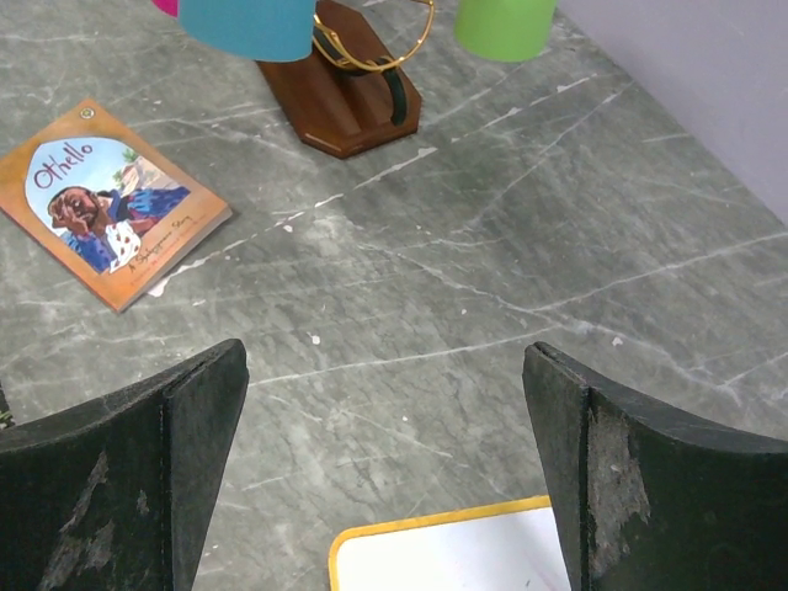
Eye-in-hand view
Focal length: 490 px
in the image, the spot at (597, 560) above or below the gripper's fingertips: below
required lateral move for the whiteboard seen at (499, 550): right
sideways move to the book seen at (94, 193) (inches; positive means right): -11.0
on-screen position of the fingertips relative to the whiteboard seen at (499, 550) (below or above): above
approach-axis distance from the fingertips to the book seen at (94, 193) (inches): 10.3
